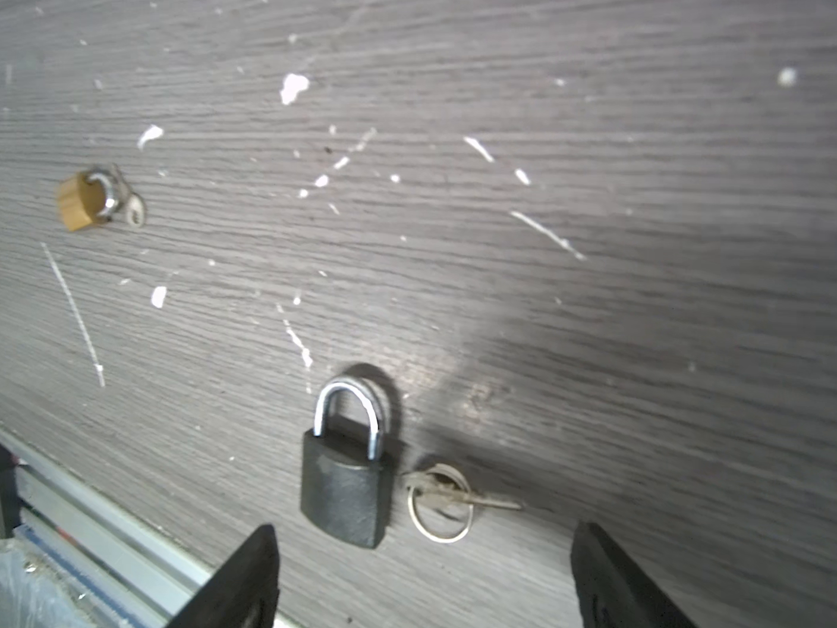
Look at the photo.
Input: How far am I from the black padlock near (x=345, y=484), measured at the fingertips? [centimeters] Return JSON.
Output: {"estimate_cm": 4.0}
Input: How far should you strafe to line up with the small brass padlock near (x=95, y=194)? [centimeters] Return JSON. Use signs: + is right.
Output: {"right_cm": -14.2}
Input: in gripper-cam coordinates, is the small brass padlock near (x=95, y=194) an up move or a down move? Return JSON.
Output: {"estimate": "up"}
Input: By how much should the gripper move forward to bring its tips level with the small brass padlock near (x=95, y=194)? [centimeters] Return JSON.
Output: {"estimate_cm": 11.7}
